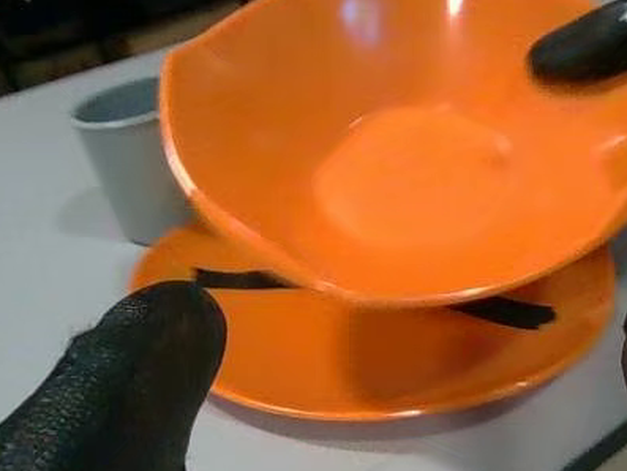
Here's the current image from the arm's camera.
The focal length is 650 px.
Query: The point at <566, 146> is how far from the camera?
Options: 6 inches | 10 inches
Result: 10 inches
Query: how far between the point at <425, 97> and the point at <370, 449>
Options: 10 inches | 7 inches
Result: 7 inches
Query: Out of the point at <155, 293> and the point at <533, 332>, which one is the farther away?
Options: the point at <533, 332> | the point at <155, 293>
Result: the point at <533, 332>
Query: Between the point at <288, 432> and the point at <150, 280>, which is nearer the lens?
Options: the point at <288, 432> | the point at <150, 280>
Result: the point at <288, 432>
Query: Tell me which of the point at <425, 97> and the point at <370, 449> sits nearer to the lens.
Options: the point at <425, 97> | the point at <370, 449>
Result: the point at <370, 449>
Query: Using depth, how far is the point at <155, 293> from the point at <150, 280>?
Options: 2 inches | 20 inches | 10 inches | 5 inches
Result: 10 inches
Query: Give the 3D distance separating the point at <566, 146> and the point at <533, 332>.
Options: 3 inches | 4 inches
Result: 3 inches
